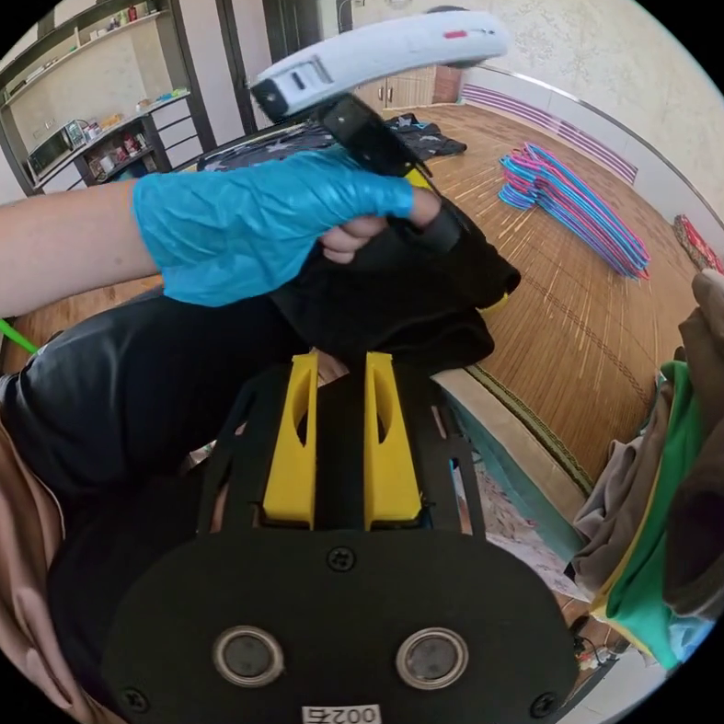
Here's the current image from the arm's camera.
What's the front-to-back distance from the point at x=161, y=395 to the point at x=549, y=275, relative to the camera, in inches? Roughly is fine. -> Roughly 6 inches.
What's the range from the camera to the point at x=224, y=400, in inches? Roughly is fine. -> Roughly 11 inches.
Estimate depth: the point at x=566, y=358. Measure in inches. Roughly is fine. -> Roughly 11 inches.
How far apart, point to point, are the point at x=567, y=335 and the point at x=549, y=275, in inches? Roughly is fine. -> Roughly 5 inches.
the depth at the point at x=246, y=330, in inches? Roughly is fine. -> Roughly 11 inches.
